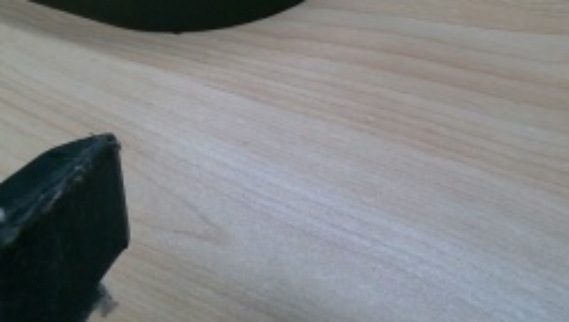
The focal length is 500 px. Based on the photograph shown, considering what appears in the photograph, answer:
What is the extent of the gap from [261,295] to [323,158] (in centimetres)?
4.6

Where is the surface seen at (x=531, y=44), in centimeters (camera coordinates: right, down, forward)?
(9.3, -4.4, 17.8)

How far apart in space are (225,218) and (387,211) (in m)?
0.05

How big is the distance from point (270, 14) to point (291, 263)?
0.343ft

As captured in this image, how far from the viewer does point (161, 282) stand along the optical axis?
5.33 inches

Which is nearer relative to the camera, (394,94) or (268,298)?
(268,298)

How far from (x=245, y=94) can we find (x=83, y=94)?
0.06 m

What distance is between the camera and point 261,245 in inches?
5.50

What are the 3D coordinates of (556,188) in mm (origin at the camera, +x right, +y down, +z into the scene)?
(81, 8, 143)

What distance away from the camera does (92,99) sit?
17.5 cm

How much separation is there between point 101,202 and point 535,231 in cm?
11.4

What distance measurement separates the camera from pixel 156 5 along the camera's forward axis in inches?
7.16

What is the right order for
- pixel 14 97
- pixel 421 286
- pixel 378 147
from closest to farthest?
pixel 421 286
pixel 378 147
pixel 14 97

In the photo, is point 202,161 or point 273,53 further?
point 273,53

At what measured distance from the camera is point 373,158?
0.503ft

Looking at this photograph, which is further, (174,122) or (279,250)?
(174,122)

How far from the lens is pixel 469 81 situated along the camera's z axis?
0.557 ft

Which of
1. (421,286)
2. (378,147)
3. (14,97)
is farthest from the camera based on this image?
(14,97)

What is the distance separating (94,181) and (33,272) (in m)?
0.02

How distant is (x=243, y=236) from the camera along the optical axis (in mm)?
142

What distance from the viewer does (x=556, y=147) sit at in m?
0.15

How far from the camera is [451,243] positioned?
13.6 centimetres

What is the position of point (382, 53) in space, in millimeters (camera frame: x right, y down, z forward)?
(36, -40, 180)
